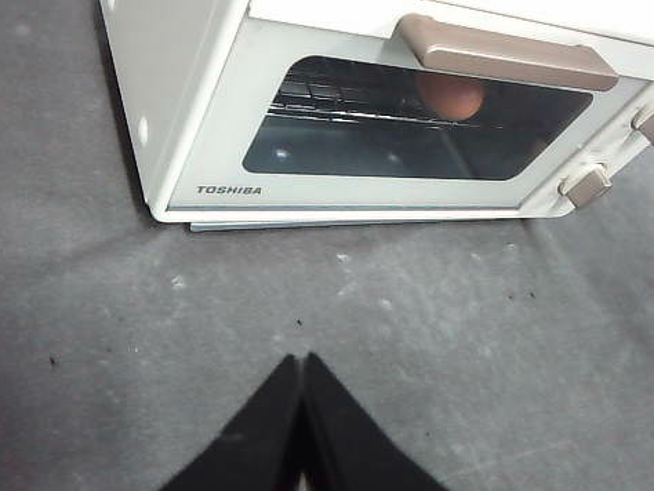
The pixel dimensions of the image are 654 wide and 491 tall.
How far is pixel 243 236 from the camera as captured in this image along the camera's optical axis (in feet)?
1.374

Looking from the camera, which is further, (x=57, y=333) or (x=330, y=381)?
(x=57, y=333)

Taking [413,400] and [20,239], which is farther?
[413,400]

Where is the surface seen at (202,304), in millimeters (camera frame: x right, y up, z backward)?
(-75, -35, -375)

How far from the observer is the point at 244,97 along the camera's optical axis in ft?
0.973

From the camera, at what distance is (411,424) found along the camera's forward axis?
0.392 metres

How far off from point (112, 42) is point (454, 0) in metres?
0.246

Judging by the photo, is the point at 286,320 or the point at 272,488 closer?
the point at 272,488

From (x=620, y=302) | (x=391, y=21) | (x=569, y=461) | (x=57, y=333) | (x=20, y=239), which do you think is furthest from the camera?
(x=620, y=302)

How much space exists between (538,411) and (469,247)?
0.136 meters

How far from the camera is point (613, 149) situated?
18.45 inches

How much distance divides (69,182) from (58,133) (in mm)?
42

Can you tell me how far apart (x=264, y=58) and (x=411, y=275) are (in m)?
0.235

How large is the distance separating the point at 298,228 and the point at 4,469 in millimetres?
235

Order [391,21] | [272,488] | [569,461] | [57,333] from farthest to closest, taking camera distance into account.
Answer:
[569,461], [57,333], [391,21], [272,488]

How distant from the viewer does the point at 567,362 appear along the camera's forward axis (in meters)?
0.485

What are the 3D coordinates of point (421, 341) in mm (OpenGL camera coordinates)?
(64, -65, -434)

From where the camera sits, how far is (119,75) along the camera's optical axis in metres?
0.405

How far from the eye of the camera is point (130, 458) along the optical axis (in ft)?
1.008

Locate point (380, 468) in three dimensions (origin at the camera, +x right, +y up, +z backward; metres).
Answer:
(0.007, -0.027, -0.079)

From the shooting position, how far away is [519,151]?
442mm

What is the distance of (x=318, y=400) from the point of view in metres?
0.099

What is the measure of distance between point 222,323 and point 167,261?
52 millimetres
